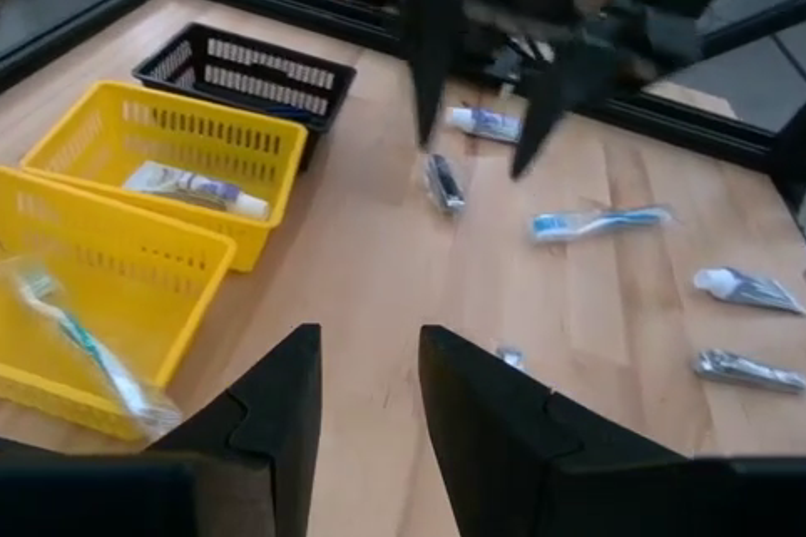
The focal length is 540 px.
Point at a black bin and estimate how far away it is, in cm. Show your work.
Pixel: (216, 67)
Edge pixels: (174, 37), (332, 122)
Size in pixels = sqrt((332 - 174)^2 + (122 - 37)^2) = 179 px
Physical size ≈ 15.4 cm
Distance = focal length * physical size / size in pixels = 540 * 15.4 / 179 = 46.5 cm
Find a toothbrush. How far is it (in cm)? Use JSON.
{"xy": [154, 412], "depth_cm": 21.1}
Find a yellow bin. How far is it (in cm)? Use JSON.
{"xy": [131, 126], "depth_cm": 40.1}
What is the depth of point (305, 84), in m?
0.486
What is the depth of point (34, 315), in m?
0.298
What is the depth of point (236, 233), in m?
0.319
